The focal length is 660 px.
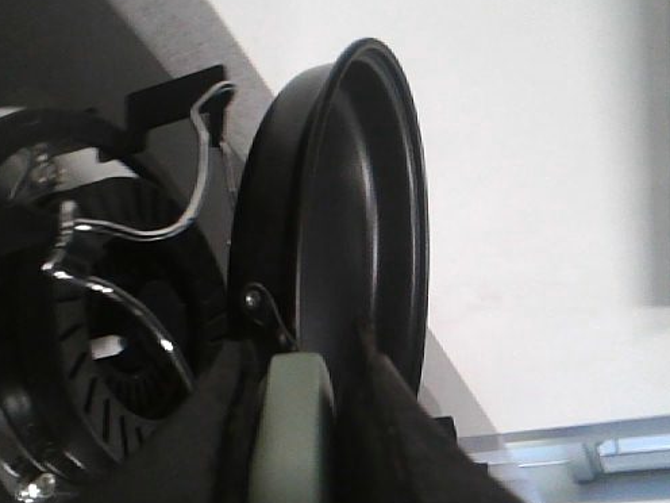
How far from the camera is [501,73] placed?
0.494 meters

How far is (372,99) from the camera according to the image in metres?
0.296

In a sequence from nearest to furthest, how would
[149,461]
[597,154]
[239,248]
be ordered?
[149,461] < [239,248] < [597,154]

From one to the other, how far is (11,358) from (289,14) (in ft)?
1.050

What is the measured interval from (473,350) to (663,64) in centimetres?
50.0

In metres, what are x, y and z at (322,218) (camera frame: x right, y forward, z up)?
(-0.005, 0.282, 0.014)

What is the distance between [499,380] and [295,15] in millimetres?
702

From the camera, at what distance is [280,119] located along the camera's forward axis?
0.662ft

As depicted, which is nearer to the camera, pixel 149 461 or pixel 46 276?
pixel 149 461

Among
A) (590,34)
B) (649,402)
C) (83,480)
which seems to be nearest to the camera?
(83,480)

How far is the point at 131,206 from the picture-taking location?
231mm

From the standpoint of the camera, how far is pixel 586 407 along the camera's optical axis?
1072 mm

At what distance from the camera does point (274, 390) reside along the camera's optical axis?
0.363 feet

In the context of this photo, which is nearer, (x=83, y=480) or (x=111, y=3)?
(x=83, y=480)

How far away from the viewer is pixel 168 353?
24.3 centimetres

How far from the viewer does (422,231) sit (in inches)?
13.29

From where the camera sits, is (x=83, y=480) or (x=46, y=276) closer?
(x=46, y=276)

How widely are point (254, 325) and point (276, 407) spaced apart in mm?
70

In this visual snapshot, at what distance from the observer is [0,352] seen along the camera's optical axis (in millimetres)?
196

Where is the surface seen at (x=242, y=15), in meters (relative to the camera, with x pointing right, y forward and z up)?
(-0.062, 0.444, 0.159)

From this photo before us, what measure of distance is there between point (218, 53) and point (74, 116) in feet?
0.663

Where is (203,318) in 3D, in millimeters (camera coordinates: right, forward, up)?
(-56, 281, -29)

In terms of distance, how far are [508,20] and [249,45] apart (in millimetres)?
178
